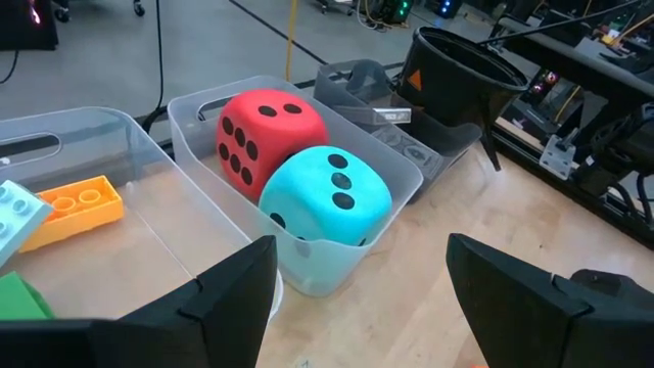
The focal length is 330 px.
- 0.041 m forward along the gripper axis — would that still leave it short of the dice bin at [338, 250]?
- yes
